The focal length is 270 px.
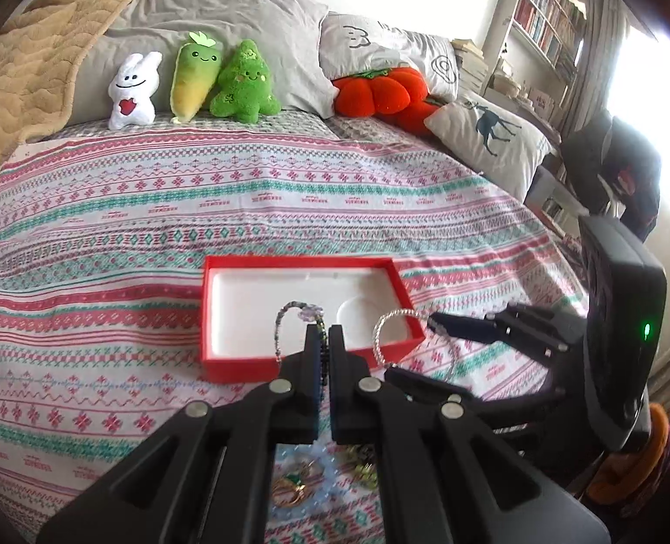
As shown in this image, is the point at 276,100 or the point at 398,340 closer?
the point at 398,340

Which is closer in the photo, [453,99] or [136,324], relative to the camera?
[136,324]

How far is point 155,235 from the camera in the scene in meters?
0.244

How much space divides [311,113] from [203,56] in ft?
1.279

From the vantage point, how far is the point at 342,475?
6.63 inches

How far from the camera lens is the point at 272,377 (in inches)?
7.77

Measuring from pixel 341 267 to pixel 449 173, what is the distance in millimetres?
372

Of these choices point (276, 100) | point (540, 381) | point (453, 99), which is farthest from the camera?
point (453, 99)

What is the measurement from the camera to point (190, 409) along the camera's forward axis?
61 millimetres

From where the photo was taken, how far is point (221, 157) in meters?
0.346

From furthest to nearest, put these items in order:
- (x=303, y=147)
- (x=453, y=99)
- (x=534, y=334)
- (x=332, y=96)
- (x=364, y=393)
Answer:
(x=453, y=99) → (x=332, y=96) → (x=303, y=147) → (x=534, y=334) → (x=364, y=393)

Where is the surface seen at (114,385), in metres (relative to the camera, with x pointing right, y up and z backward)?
(-0.171, -0.091, -0.142)

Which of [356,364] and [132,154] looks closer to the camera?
[356,364]

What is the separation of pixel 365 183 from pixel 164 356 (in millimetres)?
381

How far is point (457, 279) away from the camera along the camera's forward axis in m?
0.360

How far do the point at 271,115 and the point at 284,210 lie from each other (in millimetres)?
362

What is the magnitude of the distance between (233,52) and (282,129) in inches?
9.73

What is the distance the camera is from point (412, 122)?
2.412 ft

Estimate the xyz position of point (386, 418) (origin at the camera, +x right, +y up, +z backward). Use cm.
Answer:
(1.4, -3.9, -6.3)

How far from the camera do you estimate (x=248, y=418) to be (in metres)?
0.062

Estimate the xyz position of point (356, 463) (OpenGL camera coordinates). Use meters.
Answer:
(0.019, -0.156, -0.177)

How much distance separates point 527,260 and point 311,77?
2.294ft

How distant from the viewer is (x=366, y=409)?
72 mm
